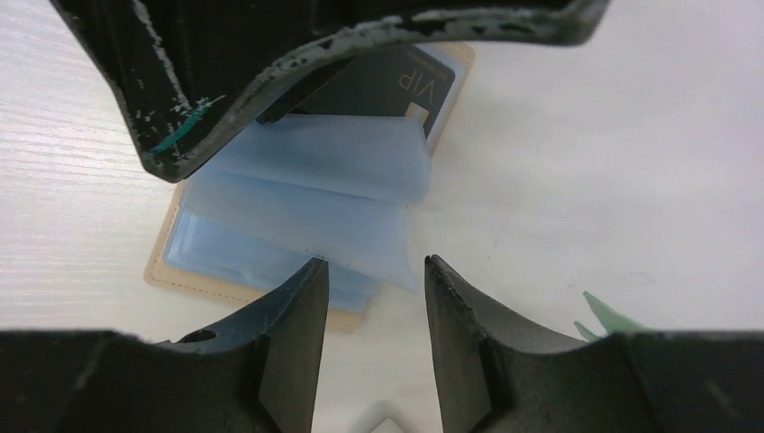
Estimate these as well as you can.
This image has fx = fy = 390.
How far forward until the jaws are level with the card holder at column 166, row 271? Something like 0.009 m.
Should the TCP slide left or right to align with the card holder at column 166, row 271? Looks like left.
